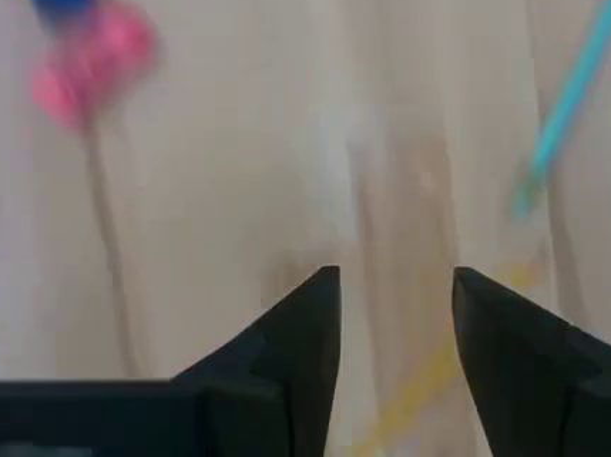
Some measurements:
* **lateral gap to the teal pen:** right by 8 cm
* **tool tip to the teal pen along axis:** 11 cm
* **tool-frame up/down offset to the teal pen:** up by 2 cm
